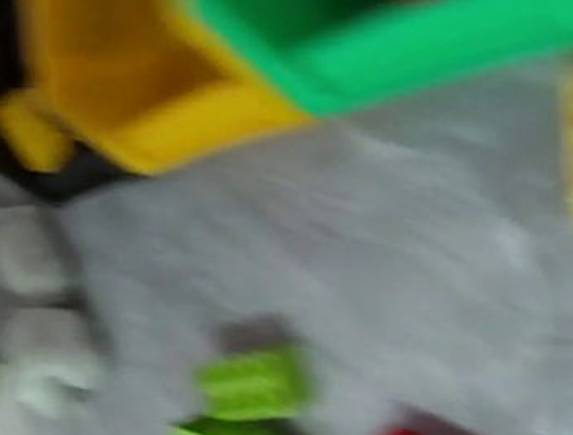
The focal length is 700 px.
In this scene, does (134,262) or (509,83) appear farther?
(134,262)

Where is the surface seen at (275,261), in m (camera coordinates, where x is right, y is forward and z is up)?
(-0.005, 0.331, -0.020)

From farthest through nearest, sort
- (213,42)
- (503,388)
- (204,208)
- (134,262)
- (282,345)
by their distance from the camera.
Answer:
(134,262) > (204,208) > (282,345) > (503,388) > (213,42)

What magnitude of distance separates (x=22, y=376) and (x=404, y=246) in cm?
30.3

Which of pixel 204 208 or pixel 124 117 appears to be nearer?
pixel 124 117

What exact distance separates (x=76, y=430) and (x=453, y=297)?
0.412 metres

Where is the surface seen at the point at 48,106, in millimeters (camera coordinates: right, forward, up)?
(-111, 305, 50)

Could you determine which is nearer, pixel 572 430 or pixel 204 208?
pixel 572 430

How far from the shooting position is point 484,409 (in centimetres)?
26.0

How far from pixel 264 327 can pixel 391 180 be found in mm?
113

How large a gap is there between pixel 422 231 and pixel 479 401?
0.071 m

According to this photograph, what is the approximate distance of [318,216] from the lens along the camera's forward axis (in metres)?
0.305

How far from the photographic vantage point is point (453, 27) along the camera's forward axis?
196 mm

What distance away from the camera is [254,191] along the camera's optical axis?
0.333m

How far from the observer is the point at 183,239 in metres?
0.382

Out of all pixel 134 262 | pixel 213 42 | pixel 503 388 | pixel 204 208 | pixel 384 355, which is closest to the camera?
pixel 213 42

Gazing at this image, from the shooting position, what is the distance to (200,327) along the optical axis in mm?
386

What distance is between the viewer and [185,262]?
1.261ft

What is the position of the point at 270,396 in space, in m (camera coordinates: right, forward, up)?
(-0.008, 0.319, -0.083)

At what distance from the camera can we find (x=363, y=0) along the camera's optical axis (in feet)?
0.852

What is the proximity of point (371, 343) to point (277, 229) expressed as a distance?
0.070m

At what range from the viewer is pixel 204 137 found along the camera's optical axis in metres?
0.295

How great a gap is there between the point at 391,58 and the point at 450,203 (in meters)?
0.067
